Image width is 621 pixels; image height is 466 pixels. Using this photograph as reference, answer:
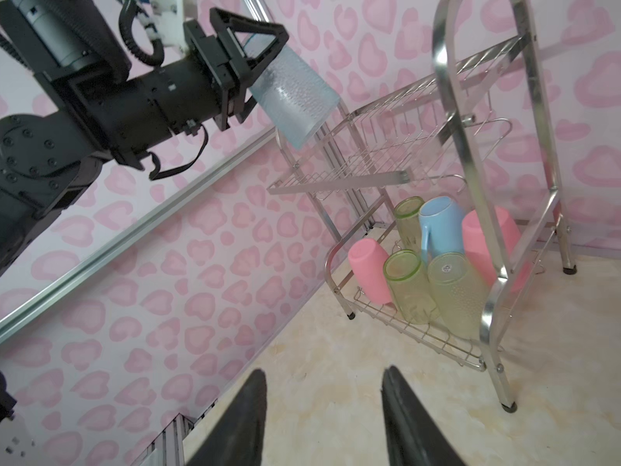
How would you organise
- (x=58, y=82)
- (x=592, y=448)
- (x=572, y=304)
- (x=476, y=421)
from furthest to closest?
(x=572, y=304), (x=476, y=421), (x=592, y=448), (x=58, y=82)

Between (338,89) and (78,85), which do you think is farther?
(338,89)

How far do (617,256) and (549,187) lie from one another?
0.582 ft

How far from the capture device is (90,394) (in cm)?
58.1

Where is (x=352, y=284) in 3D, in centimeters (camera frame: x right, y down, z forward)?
(10.9, 12.3, 66.5)

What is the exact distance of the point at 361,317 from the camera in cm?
56.5

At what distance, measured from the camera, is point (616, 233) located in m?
0.38

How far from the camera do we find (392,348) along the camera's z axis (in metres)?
0.47

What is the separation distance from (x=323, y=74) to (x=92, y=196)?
56.3cm

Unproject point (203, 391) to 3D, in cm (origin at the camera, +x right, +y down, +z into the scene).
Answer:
(-28.0, 38.9, 69.3)

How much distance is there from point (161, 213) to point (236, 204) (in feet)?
0.57

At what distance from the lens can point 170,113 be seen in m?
0.26

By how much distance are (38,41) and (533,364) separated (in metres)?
0.61

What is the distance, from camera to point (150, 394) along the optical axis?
2.089ft

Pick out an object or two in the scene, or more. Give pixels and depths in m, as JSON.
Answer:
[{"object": "light-blue handled mug", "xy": [440, 222], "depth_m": 0.420}, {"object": "tilted translucent teal tumbler", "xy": [293, 101], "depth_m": 0.293}]

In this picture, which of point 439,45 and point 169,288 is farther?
point 169,288

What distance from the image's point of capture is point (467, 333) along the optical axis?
13.66 inches

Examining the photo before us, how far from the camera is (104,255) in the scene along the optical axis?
540 mm
